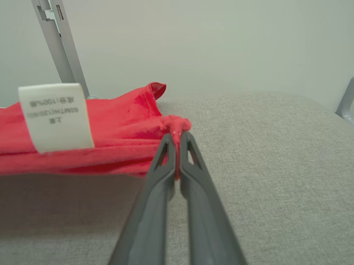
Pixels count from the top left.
- What's the grasp width for the white rectangular care label located at 55,116?
- The physical width of the white rectangular care label located at 55,116 comes out to 2.7 cm.
- Give me the depth of the white rectangular care label located at 55,116.
- From the viewpoint of this photo, the white rectangular care label located at 55,116 is 9.3 cm away.
